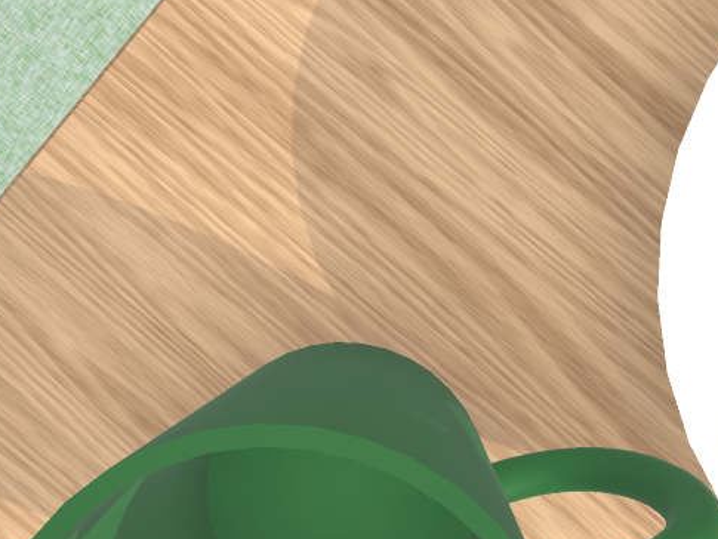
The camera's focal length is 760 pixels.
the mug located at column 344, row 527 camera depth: 20 centimetres
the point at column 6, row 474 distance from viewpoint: 21 centimetres
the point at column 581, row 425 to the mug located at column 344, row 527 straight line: 7 centimetres
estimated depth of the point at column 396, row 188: 21 centimetres
